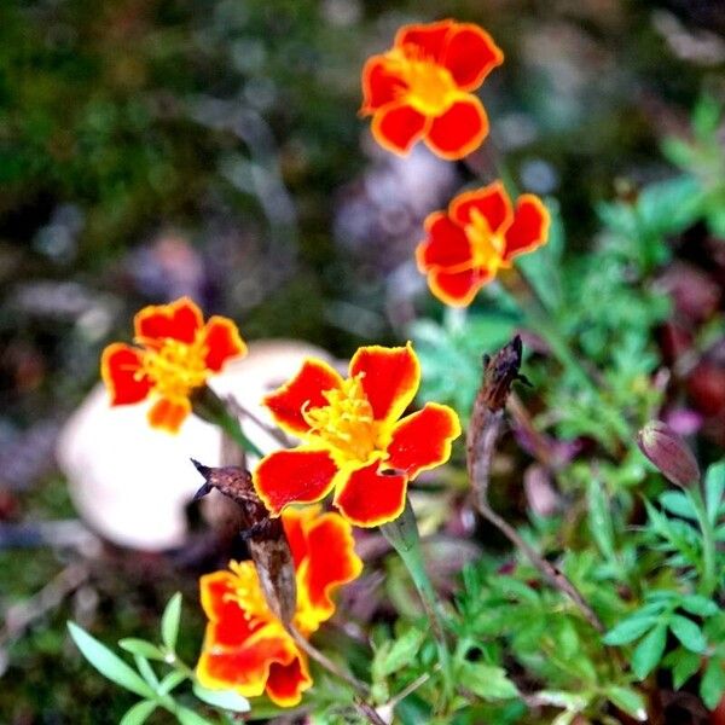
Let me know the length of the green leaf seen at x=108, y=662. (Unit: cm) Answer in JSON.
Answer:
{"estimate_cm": 1.5}
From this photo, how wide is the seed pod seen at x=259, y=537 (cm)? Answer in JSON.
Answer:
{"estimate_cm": 0.5}
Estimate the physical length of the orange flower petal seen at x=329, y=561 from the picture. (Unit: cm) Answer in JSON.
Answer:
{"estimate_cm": 1.5}
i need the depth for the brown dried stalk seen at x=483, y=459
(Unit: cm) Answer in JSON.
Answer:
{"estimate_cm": 24.0}
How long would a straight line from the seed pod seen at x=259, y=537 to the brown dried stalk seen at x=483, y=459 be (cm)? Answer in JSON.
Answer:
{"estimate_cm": 3.4}
